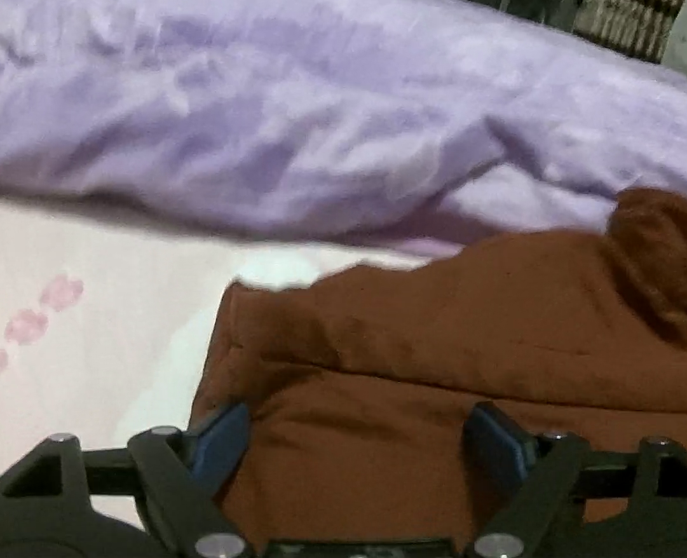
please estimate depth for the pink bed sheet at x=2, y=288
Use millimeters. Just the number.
212
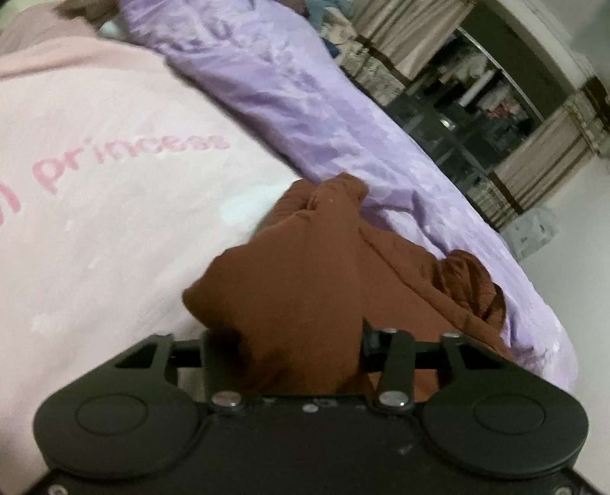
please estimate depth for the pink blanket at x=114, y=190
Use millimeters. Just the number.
185
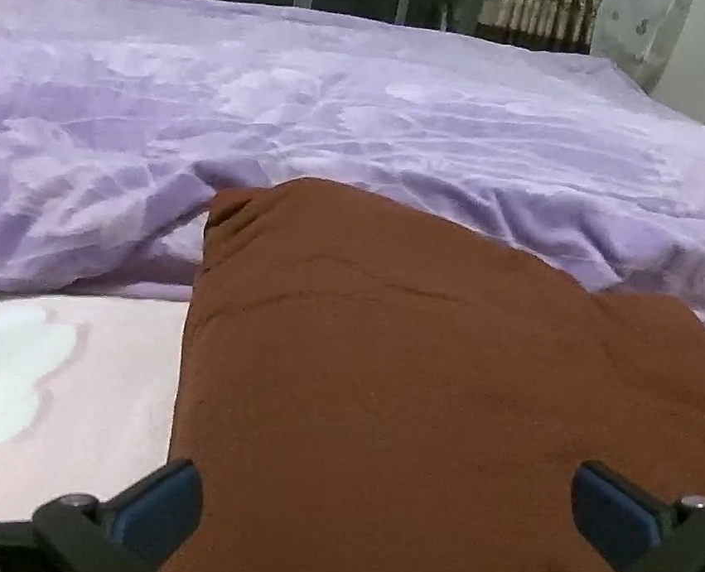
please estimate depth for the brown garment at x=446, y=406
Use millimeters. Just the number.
217
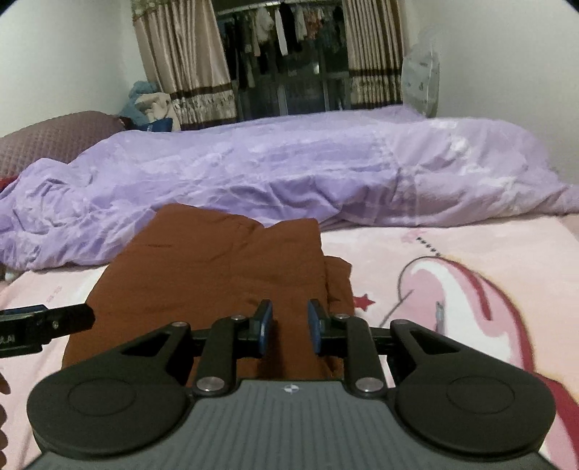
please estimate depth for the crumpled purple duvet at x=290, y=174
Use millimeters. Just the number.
499
